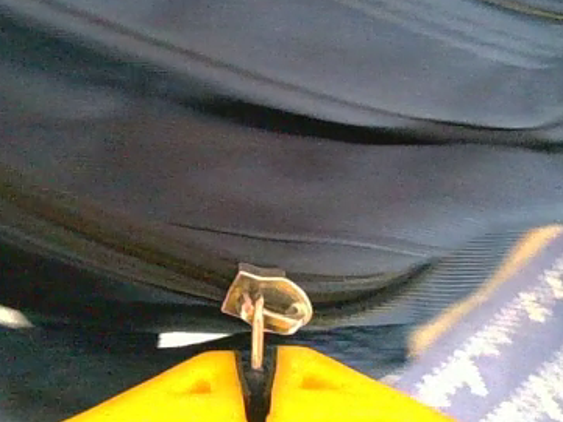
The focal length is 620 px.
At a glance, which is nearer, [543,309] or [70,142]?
[70,142]

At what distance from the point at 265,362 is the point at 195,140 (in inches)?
2.20

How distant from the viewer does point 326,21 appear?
4.96 inches

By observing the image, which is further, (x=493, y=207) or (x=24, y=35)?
(x=493, y=207)

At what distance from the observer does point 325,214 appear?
0.449 ft

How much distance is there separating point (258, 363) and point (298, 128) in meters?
0.06

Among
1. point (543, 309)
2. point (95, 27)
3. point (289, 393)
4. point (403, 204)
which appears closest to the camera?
point (289, 393)

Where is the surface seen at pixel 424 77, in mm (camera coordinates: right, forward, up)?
(32, 138, 30)

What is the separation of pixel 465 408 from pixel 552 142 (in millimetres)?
99

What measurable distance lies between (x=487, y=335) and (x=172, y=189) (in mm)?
138

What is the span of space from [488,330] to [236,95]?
0.14 meters

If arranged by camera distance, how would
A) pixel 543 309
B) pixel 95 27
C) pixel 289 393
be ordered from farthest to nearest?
1. pixel 543 309
2. pixel 95 27
3. pixel 289 393

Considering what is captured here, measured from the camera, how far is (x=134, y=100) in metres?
0.12

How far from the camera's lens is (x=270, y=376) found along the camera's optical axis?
0.08m

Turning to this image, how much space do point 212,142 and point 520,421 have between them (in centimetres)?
15.8

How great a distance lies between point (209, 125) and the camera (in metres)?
0.13

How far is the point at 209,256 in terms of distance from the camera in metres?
0.13

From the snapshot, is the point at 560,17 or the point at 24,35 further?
the point at 560,17

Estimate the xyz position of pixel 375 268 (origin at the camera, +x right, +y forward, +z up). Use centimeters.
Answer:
(2.1, 14.5, -1.3)

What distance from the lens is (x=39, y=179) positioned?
0.394ft

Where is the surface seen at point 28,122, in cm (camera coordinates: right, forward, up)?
(-5.0, 11.8, 1.8)

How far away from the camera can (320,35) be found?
12.6 cm

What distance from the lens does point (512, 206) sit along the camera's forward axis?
0.504ft
